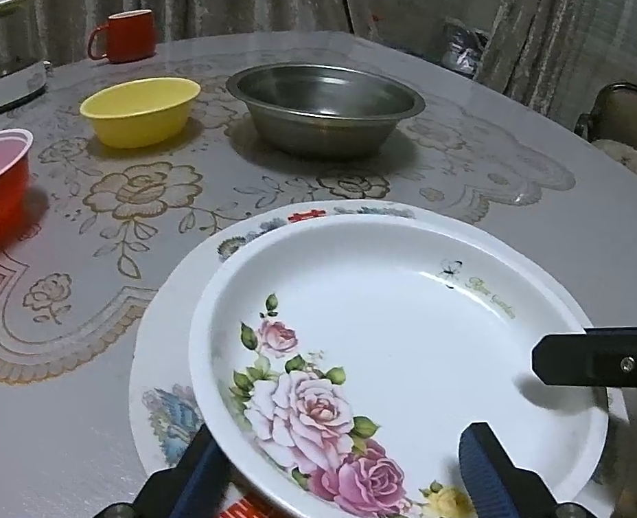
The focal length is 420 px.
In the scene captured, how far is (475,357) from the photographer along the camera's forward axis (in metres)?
0.165

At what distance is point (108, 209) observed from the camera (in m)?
0.275

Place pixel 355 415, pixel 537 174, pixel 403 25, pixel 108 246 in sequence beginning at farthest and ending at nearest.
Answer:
pixel 403 25 > pixel 537 174 > pixel 108 246 > pixel 355 415

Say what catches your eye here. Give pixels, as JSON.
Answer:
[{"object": "larger plate", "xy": [182, 386]}]

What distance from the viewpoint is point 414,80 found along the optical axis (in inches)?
24.74

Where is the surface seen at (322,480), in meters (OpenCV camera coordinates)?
(0.001, 0.069, 0.120)

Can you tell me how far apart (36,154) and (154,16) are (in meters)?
1.616

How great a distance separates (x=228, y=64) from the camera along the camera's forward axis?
0.598m

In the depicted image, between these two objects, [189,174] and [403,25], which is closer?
[189,174]

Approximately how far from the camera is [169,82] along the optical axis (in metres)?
0.395

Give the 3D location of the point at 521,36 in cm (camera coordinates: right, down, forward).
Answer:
(116.5, -137.5, 206.4)

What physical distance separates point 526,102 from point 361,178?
2.462 metres

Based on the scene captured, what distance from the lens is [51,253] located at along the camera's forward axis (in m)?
0.234

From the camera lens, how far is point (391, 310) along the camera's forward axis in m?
0.181

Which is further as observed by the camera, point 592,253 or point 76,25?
point 76,25

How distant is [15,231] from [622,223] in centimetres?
54.4

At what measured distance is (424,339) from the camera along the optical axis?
171 millimetres

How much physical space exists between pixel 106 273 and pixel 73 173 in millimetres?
151
